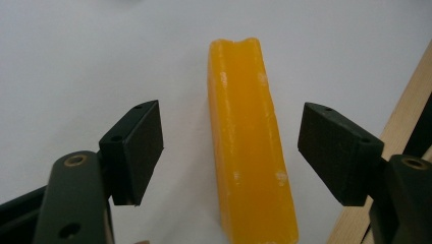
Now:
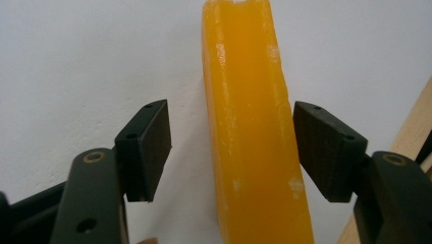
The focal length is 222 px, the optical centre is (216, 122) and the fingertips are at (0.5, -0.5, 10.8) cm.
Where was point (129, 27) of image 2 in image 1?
[145, 57]
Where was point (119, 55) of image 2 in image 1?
[135, 80]
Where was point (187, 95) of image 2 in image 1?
[194, 113]
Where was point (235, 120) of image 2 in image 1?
[235, 127]
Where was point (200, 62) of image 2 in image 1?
[205, 87]
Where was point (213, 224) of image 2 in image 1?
[216, 224]
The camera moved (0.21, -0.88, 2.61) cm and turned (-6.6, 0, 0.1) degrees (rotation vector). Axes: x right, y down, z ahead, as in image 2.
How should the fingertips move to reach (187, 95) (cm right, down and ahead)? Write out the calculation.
Same point in image 1: (194, 113)
Lens distortion: small
With the camera's turn undone = (194, 113) rotated by (6.6, 0, -0.1) degrees = (194, 87)
Disparity in y = 87 - 95 = -8 px, too small to triangulate
Depth ≈ 15.3 cm
Right of the camera = (x - centre x) × depth / focal length = (187 - 216) × 15.3 / 222 = -2.0 cm
Down from the camera = (y - centre y) × depth / focal length = (95 - 122) × 15.3 / 222 = -1.9 cm
Offset = (right, down, depth) - fingertips = (-2.0, -1.9, 15.3) - (0.5, -0.5, 10.8) = (-2.5, -1.4, 4.5) cm
Would closing now pinch that exact spot? no
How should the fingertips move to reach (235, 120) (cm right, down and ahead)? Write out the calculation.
Same point in image 1: (235, 127)
Lens distortion: small
With the camera's turn undone = (235, 127) rotated by (6.6, 0, -0.1) degrees = (235, 101)
Disparity in y = 101 - 120 = -19 px
Pixels from centre = 101 - 122 = -21 px
Depth = (focal length × move down - pixels from centre × move ahead) / disparity = (222 × (-0.88) - (-21) × 2.61) / (-19) = (-195.36 - (-54.81)) / (-19) = -140.55 / (-19) = 7.4 cm
Right of the camera = (x - centre x) × depth / focal length = (235 - 216) × 7.4 / 222 = 0.6 cm
Down from the camera = (y - centre y) × depth / focal length = (120 - 122) × 7.4 / 222 = -0.1 cm
Offset = (right, down, depth) - fingertips = (0.6, -0.1, 7.4) - (0.5, -0.5, 10.8) = (0.1, 0.4, -3.4) cm
Would closing now pinch that exact spot? maybe
